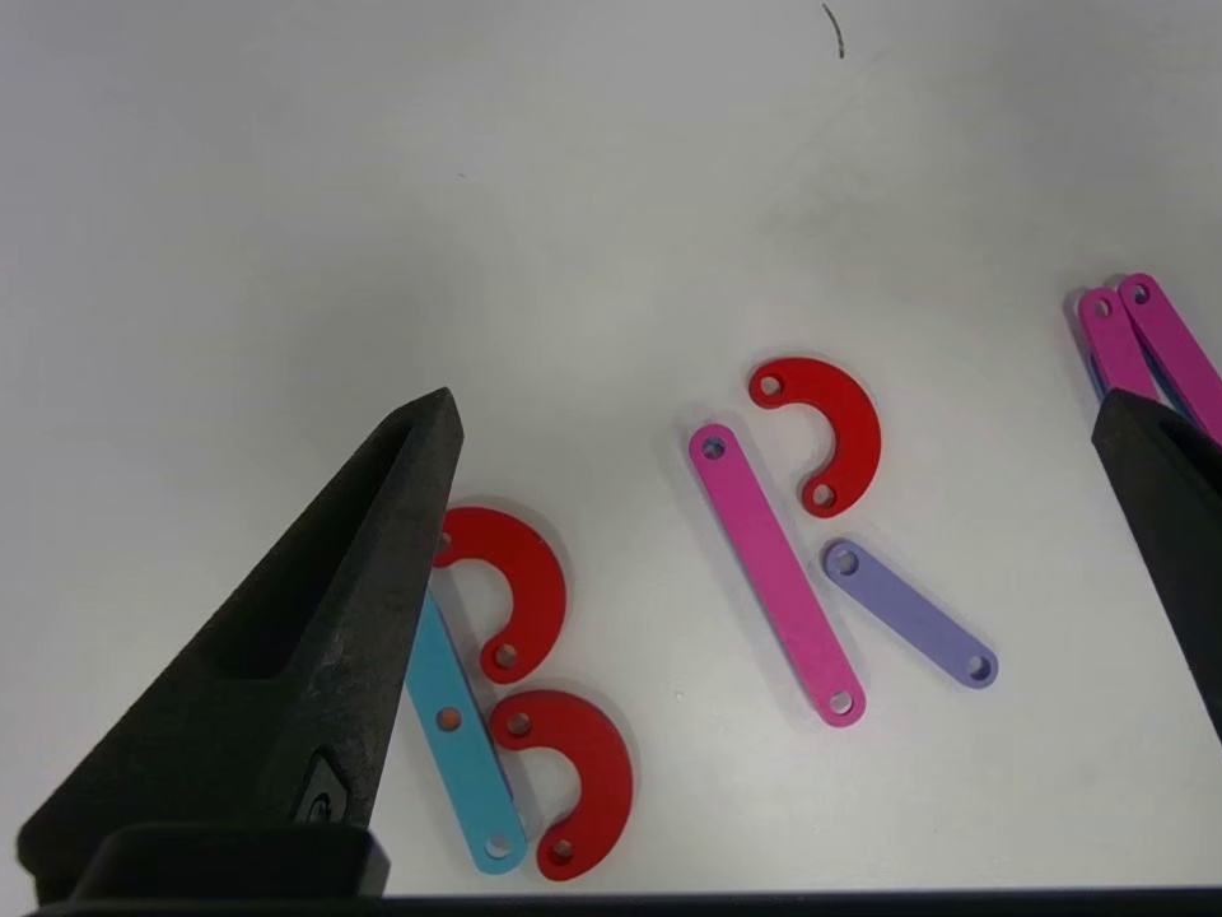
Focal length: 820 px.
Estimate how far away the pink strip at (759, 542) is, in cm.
32.7
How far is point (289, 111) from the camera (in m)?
0.339
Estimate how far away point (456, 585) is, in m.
0.323
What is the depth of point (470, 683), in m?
0.318
